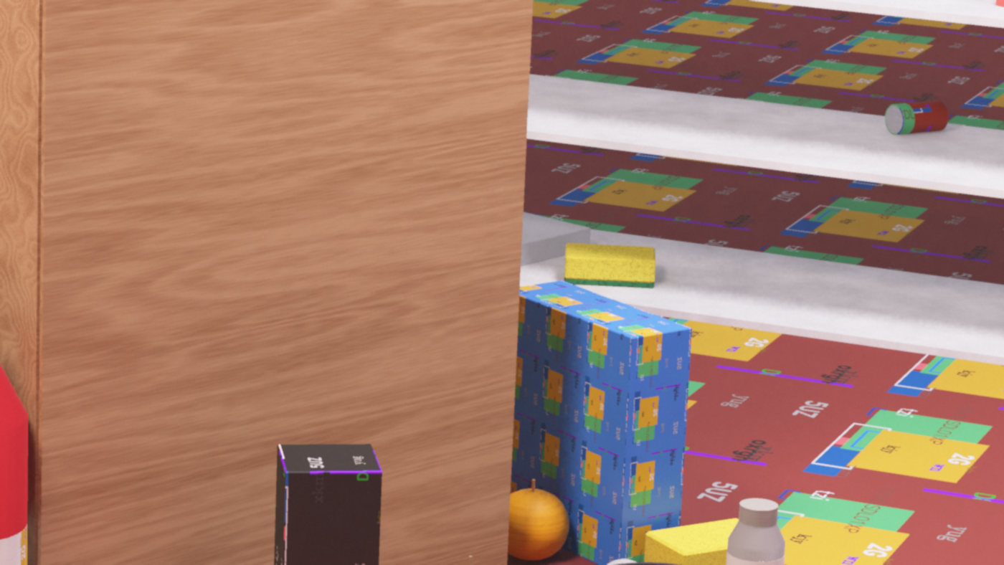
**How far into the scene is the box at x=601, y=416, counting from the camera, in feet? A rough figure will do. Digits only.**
9

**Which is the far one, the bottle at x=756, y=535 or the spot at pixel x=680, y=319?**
spot at pixel x=680, y=319

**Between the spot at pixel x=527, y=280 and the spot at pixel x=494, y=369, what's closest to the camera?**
spot at pixel x=494, y=369

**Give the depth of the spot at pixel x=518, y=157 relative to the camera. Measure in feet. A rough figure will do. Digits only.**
9

